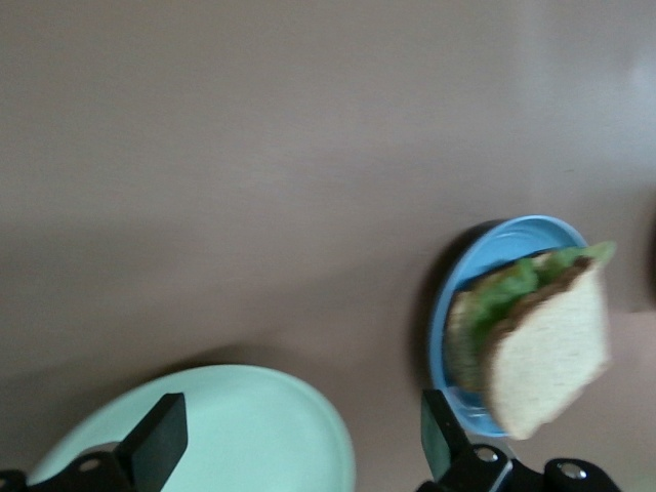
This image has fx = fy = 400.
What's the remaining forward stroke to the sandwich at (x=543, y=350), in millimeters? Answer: 158 millimeters
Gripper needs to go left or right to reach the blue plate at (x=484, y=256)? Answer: right
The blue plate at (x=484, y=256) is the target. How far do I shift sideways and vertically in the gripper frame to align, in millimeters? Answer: 144 millimeters to the right, 40 millimeters up
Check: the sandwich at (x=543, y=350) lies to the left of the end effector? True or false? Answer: false
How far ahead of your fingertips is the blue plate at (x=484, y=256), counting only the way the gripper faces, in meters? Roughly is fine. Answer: 0.19 meters
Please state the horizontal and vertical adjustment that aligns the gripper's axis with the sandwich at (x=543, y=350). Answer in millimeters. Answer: 185 millimeters to the right, 34 millimeters down
